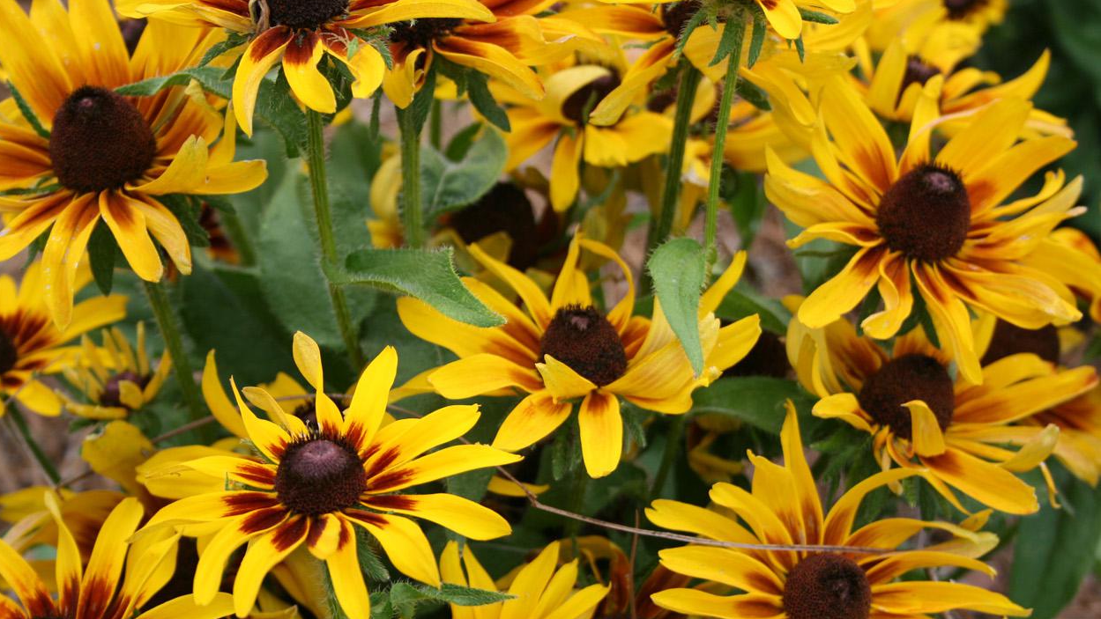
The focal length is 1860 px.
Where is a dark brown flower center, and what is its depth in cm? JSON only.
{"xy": [99, 141], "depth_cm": 40.1}
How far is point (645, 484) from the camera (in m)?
0.455
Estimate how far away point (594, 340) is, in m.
0.400
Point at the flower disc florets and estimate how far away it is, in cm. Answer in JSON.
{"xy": [585, 343], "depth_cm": 40.0}
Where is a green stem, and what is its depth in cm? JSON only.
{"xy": [327, 235], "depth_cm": 41.5}
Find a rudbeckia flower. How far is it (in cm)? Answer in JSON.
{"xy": [332, 488], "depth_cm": 35.7}
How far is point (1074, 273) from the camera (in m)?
0.435
